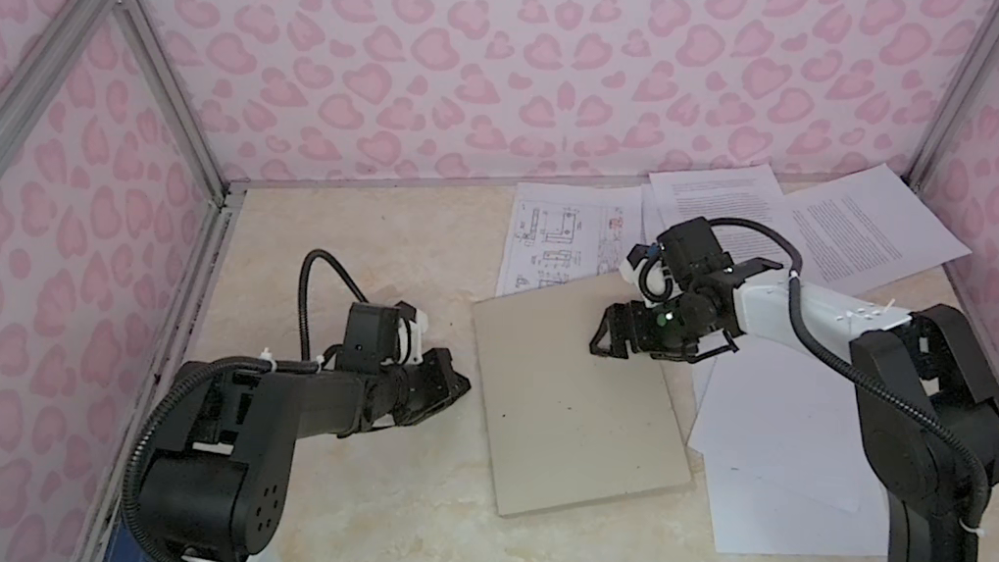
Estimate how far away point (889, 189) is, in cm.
122.9
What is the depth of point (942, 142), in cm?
118.9
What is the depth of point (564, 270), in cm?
111.0
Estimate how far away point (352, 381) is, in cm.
71.1
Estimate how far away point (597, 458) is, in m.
0.920
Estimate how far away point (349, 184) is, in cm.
125.2
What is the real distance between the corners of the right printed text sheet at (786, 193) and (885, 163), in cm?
19.3
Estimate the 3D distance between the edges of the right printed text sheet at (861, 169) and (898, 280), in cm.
21.6
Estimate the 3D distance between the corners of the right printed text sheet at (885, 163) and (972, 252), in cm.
20.3
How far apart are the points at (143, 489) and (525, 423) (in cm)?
51.0
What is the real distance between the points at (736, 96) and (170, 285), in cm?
93.2
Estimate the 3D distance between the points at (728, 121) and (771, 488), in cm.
57.5
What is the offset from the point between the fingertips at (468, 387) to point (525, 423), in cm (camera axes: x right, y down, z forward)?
7.8, 3.4, -5.7
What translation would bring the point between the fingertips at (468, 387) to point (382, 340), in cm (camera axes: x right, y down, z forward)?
-8.3, -8.5, -16.2
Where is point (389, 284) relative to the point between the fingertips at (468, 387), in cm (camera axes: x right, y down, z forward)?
-12.8, -13.2, 11.7
